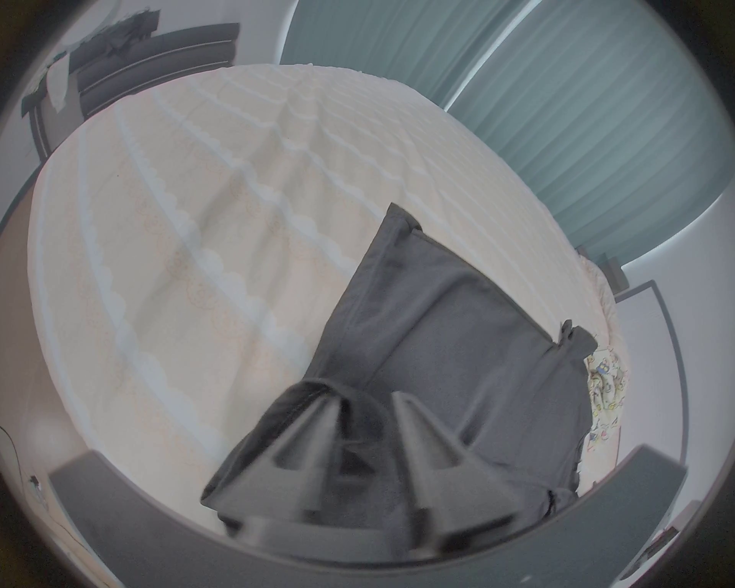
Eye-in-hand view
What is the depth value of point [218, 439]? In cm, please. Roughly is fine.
8 cm
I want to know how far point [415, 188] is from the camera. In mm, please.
252 mm
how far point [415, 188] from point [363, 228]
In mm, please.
132 mm
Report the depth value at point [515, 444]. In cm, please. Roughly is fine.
15 cm
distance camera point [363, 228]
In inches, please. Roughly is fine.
7 in
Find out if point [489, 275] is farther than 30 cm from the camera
no
